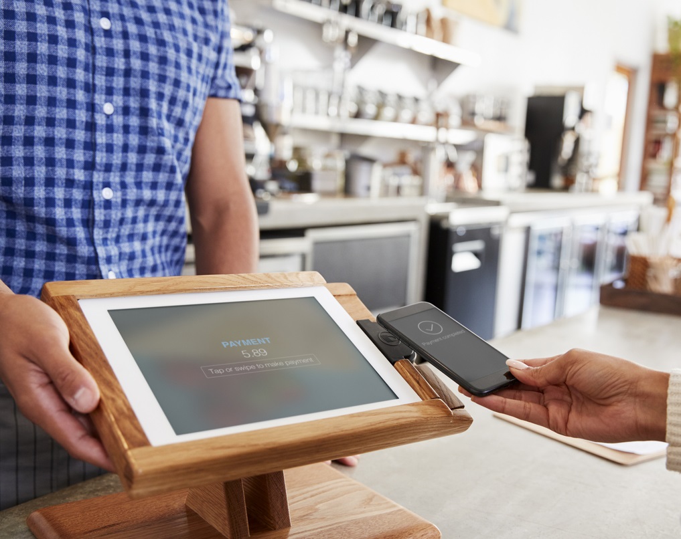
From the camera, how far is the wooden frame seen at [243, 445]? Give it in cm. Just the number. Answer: 67
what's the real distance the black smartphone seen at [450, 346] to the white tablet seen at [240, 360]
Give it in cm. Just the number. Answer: 18
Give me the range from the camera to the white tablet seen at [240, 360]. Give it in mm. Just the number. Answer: 739
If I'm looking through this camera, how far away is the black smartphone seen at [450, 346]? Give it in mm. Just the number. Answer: 826
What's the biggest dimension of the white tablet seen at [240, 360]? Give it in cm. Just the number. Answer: 21
